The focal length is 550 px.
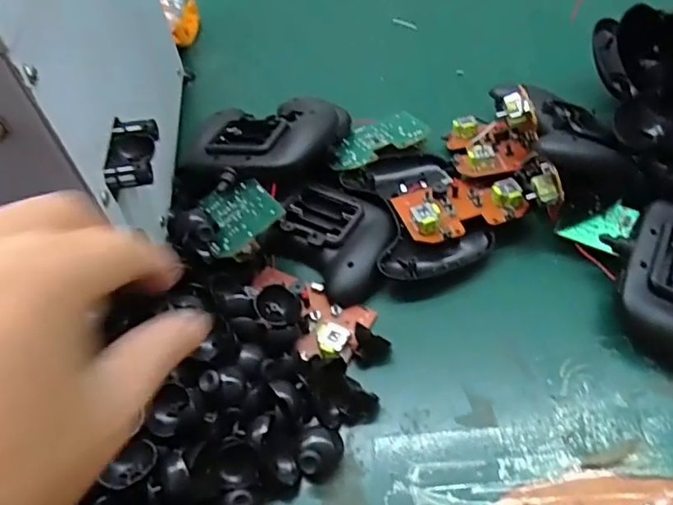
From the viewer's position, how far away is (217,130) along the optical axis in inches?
18.06

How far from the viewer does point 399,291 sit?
386mm

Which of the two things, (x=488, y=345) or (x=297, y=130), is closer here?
(x=488, y=345)

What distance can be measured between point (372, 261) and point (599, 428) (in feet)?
0.575

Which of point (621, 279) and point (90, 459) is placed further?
point (621, 279)

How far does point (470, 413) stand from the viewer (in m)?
0.326

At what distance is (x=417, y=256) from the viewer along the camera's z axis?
1.295ft

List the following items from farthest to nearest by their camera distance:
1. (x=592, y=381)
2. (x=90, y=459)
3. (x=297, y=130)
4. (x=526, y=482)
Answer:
(x=297, y=130), (x=592, y=381), (x=526, y=482), (x=90, y=459)

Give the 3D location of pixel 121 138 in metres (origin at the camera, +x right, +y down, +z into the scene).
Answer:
(-0.131, -0.070, 0.345)

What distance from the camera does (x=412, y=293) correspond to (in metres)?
0.385

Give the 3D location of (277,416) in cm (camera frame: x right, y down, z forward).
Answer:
(-3.3, 9.2, 31.1)

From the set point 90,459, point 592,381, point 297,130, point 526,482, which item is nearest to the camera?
point 90,459

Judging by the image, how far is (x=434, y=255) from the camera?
0.395 metres

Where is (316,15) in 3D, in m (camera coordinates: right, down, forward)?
(-0.022, -0.276, 0.642)

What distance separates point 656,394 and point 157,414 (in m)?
0.291

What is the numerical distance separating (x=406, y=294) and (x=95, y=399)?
0.268 m

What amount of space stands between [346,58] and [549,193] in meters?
0.306

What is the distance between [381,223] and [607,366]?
180 millimetres

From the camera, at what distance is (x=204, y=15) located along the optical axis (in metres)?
0.663

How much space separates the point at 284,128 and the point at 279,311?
0.519 feet

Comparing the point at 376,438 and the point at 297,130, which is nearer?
the point at 376,438

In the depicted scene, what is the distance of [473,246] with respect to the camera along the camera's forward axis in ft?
1.307

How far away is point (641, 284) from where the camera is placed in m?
0.336
